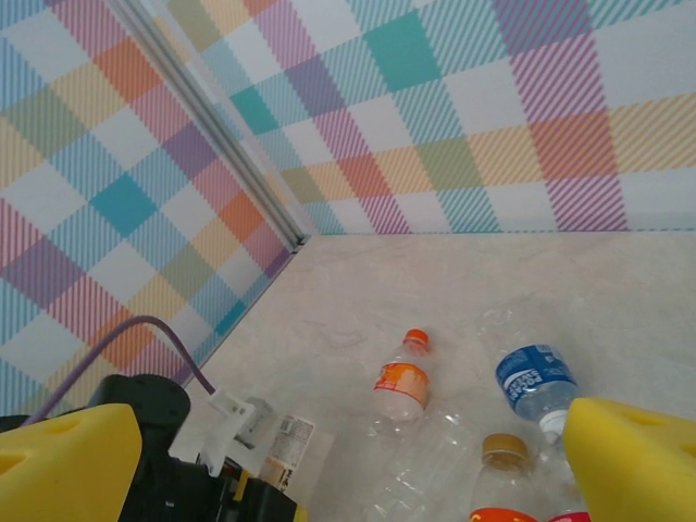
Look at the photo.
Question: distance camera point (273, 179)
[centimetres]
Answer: That's 93.8 centimetres.

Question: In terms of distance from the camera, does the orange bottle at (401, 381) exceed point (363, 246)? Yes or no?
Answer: no

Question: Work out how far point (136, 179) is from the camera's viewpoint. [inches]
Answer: Point (136, 179) sits about 31.0 inches away.

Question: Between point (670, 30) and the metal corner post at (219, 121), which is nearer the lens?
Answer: Looks like point (670, 30).

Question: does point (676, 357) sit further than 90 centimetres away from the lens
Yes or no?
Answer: no

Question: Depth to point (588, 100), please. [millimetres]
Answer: The camera is 474 millimetres from point (588, 100).

